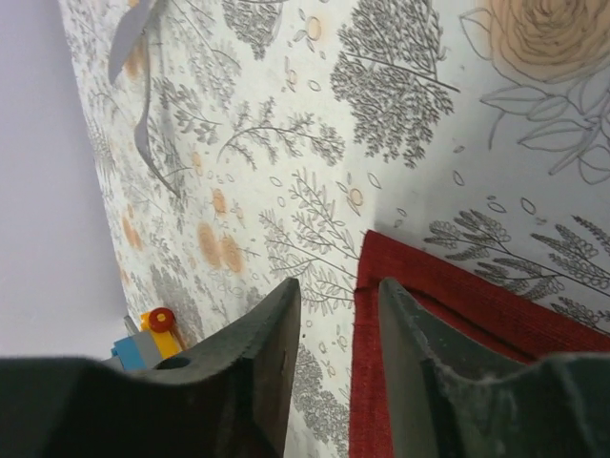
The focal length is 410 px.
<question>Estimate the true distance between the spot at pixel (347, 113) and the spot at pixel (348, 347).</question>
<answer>12.0 centimeters</answer>
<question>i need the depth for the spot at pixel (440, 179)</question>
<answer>14.0 centimeters</answer>
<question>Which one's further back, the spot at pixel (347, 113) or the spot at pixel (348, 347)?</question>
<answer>the spot at pixel (348, 347)</answer>
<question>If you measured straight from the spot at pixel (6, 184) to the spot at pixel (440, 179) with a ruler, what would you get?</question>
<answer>66.0 centimeters</answer>
